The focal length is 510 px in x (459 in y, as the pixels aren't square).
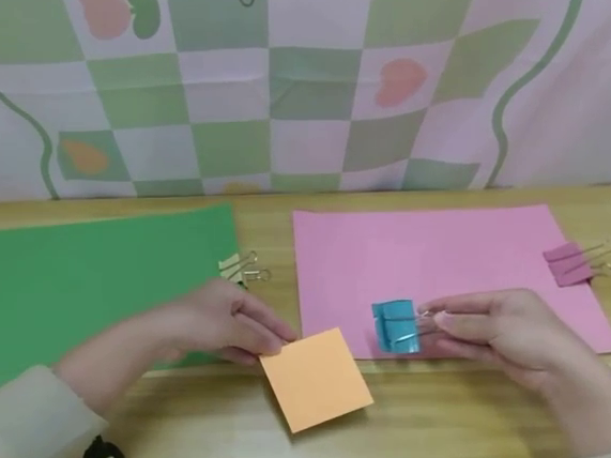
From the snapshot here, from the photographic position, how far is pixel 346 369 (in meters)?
0.427

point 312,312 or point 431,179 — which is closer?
point 312,312

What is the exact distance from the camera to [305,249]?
1.892ft

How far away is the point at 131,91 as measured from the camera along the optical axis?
0.513m

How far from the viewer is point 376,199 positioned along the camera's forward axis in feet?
2.148

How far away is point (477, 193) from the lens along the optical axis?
2.176 feet

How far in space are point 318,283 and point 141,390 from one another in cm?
21.9

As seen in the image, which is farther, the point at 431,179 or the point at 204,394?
the point at 431,179

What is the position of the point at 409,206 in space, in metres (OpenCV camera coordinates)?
(0.122, -0.028, 0.638)

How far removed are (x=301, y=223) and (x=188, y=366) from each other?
9.01 inches

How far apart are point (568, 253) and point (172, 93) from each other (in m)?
0.451

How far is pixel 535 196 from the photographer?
65.4 centimetres

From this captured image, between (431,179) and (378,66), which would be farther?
(431,179)

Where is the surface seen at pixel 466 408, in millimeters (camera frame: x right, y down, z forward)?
(143, 179, 457)

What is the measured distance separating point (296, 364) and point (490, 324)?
6.29 inches

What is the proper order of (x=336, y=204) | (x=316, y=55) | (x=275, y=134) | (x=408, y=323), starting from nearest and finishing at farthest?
(x=408, y=323)
(x=316, y=55)
(x=275, y=134)
(x=336, y=204)

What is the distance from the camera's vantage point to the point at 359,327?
51.4cm

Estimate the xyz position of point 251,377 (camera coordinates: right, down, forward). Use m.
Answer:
(-0.050, 0.155, 0.465)

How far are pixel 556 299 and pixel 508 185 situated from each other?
0.181 meters

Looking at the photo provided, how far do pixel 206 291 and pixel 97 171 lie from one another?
0.946ft

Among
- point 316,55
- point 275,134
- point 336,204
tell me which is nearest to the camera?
point 316,55

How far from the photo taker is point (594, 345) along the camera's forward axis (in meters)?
0.509

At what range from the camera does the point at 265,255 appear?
1.882 feet
